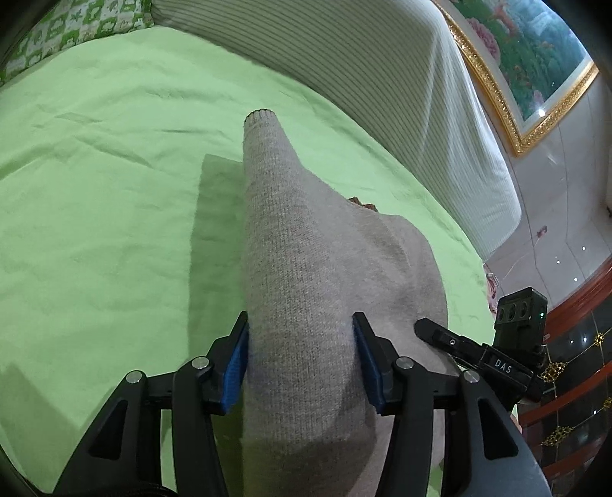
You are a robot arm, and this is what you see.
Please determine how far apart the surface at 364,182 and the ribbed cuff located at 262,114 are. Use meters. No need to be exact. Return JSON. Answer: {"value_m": 0.23}
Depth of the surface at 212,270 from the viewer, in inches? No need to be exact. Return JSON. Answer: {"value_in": 6}
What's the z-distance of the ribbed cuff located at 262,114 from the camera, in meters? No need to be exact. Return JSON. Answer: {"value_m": 0.17}
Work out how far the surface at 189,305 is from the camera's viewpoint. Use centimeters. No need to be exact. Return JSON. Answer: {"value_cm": 12}
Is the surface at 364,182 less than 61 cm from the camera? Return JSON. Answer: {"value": true}
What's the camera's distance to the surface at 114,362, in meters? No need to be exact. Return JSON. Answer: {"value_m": 0.08}
